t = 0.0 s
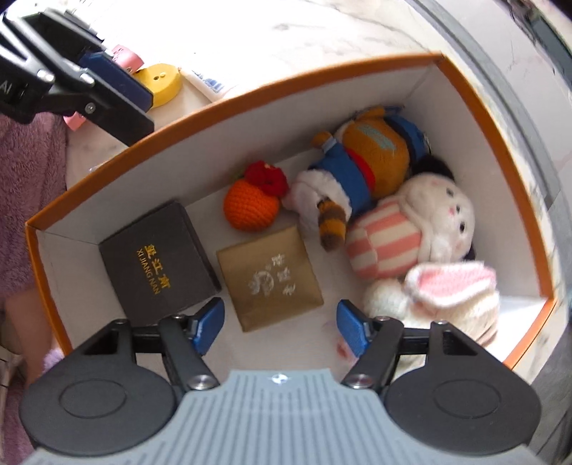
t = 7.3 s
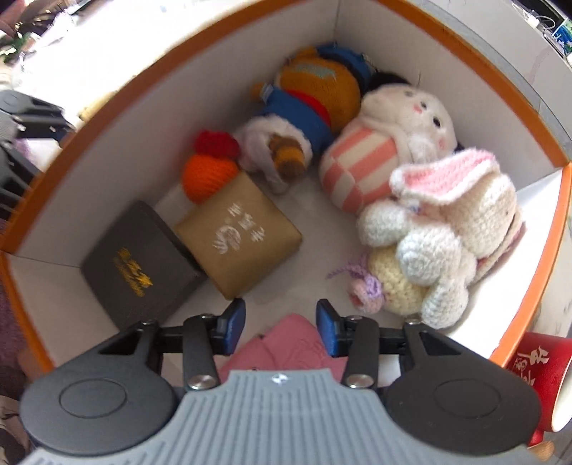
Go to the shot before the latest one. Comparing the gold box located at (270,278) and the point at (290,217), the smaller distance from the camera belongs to the gold box located at (270,278).
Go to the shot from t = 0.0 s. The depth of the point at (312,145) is 216 mm.
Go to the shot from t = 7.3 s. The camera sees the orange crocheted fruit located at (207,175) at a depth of 167 mm.
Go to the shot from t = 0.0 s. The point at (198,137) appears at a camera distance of 144 mm.
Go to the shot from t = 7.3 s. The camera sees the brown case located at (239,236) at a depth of 154 mm.
